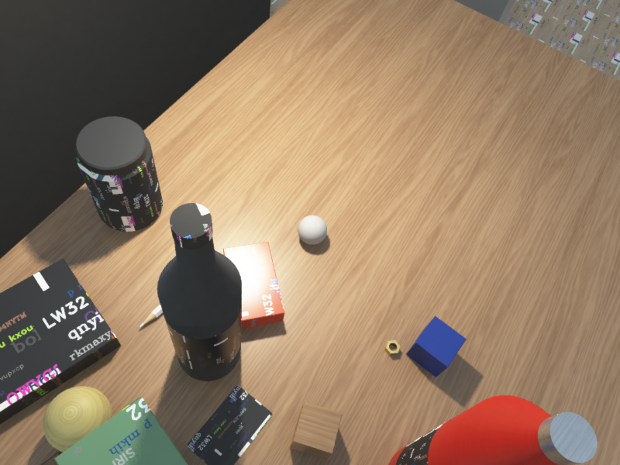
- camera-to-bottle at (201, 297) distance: 18 inches
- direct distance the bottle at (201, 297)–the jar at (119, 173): 9 inches
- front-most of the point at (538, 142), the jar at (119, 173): the jar at (119, 173)
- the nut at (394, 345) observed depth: 27 inches
